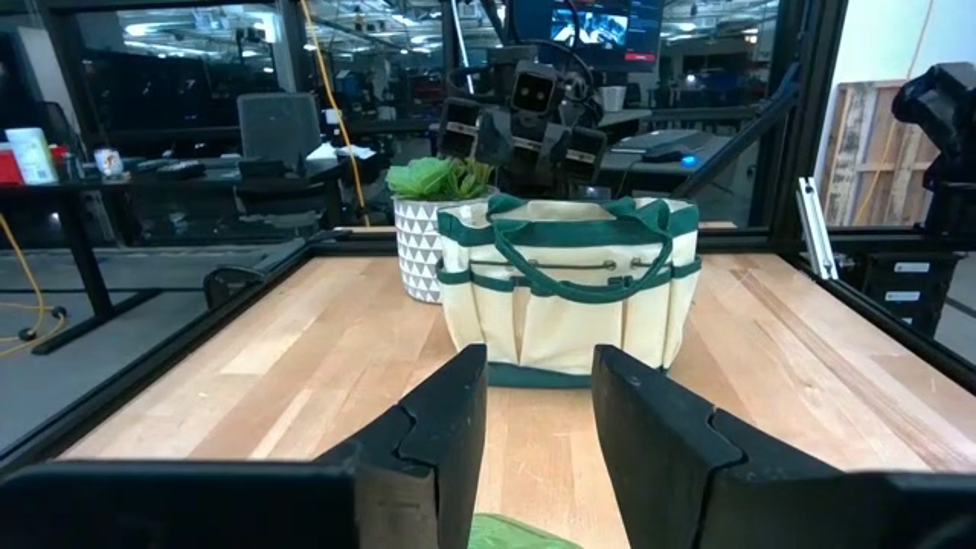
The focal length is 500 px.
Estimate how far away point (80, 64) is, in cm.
325.9
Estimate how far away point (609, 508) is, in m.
0.306
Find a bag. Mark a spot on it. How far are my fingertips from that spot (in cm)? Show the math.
Where the fingertips would meet: pixel (538, 366), depth ~ 11.0 cm
Bag: pixel (575, 305), depth ~ 37.7 cm
Forward = object depth - fingertip depth = 37.7 - 11.0 = 26.7 cm
Right of the fingertips ~ 5.3 cm
Down from the fingertips ~ 0.1 cm
Distance = sqrt(forward**2 + right**2 + down**2) = sqrt(26.7**2 + 5.3**2 + 0.1**2) = 27.2 cm
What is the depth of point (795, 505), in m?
0.045
